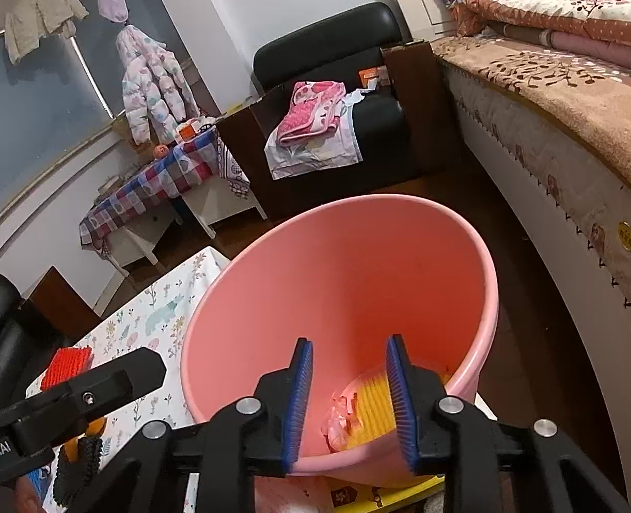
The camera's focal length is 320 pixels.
Based on this photo, what's the distance between point (x=458, y=31) and point (x=559, y=324)? I need it in millimetres.
=> About 1283 millimeters apart.
Based on this photo, what's the distance between point (x=208, y=389) and point (x=282, y=189)? I need it in millimetres.
=> About 1239 millimeters apart.
Based on this photo, what's the distance between point (x=414, y=75) and point (x=553, y=387)? I need it in millimetres.
=> About 1054 millimeters apart.
Quick one: depth of point (x=282, y=189)? I need it in millimetres.
=> Roughly 1377 millimeters from the viewpoint.
Point (x=458, y=31) or point (x=553, y=387), which one's closer?
=> I'd say point (x=553, y=387).
When you look at this picture and think about how far things are from the camera, which would you say is nearer, point (x=208, y=389) or point (x=559, y=324)?
=> Pretty sure it's point (x=208, y=389).
Range to point (x=414, y=75)? I need it in millimetres.
=> 971 millimeters or so.
Estimate depth: point (x=194, y=321). I need it in millimetres.
=> It's 241 millimeters away.
